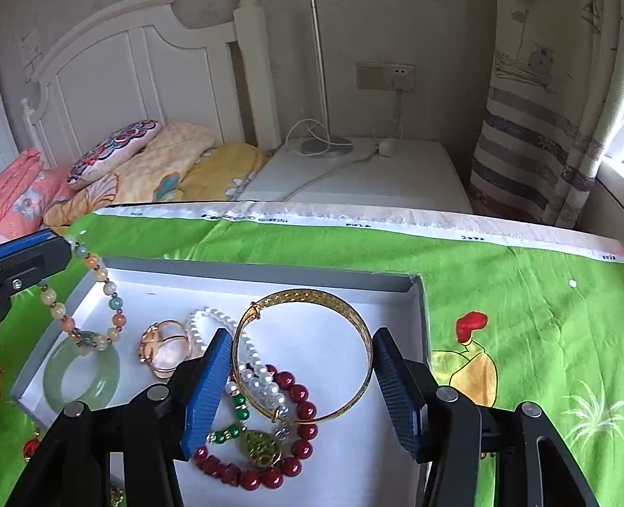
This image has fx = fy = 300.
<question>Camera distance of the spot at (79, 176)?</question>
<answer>about 701mm</answer>
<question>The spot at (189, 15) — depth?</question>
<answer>about 703mm</answer>
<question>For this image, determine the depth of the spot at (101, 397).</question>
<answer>about 153mm</answer>
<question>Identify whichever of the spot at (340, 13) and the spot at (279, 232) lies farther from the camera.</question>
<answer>the spot at (340, 13)</answer>
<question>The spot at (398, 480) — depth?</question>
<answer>about 120mm</answer>
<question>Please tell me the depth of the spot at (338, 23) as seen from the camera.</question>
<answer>about 682mm</answer>
